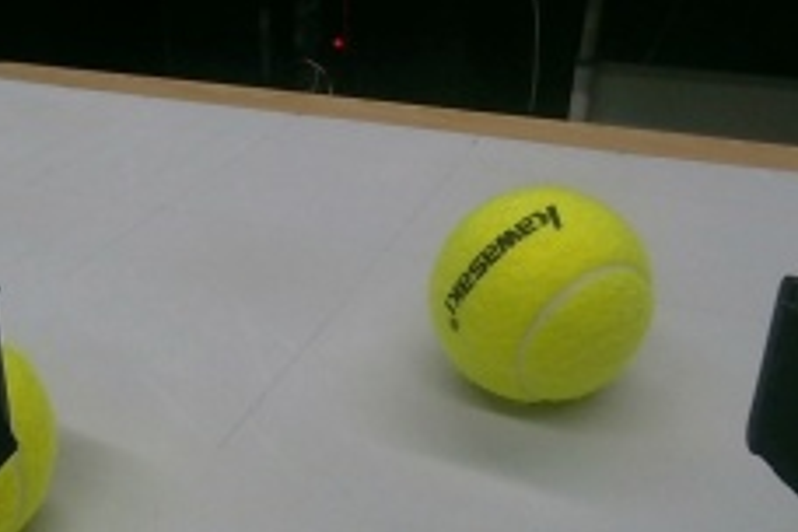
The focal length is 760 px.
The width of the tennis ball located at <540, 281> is 6.2 cm.
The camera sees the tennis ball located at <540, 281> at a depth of 20.8 cm.
